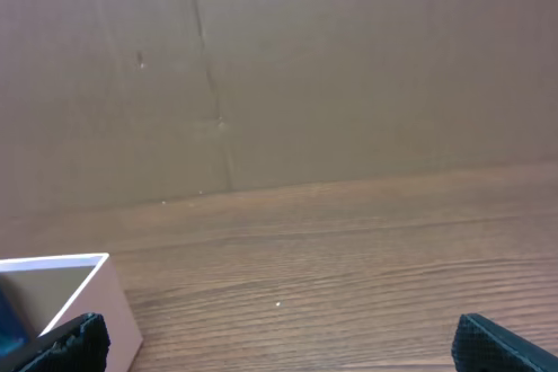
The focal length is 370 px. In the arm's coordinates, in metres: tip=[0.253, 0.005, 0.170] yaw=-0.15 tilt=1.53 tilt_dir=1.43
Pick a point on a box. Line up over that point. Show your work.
Box: pixel (64, 286)
Where the gripper would land: below the image
Gap right in the image ≈ -0.205 m
Gap up in the image ≈ 0.183 m
Image right, in the arm's axes = (cos(yaw), sin(yaw)) = (cos(-0.15), sin(-0.15)) = (0.989, -0.149)
Image up, in the arm's axes = (-sin(yaw), cos(yaw)) = (0.149, 0.989)
Move = gap right × image right + gap up × image up = -0.205 × (0.989, -0.149) + 0.183 × (0.149, 0.989) = (-0.175, 0.212) m
New position = tip + move = (0.253, 0.005) + (-0.175, 0.212) = (0.078, 0.217) m
Length of the move = √((-0.175)² + 0.212²) = 0.275 m
Lined up before the move (within 0.02 m)? 0.275 ≥ 0.02, so no
